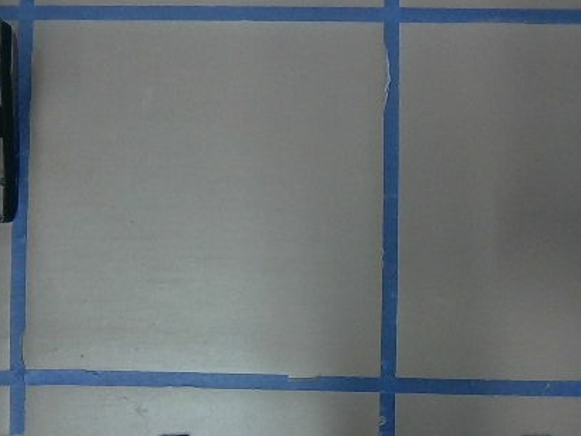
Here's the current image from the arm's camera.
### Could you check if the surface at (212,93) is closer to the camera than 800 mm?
Yes.

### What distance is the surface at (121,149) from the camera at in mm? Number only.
433

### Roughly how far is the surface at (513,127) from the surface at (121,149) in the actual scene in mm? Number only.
255

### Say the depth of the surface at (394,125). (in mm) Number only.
425

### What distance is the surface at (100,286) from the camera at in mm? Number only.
432

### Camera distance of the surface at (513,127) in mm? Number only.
422

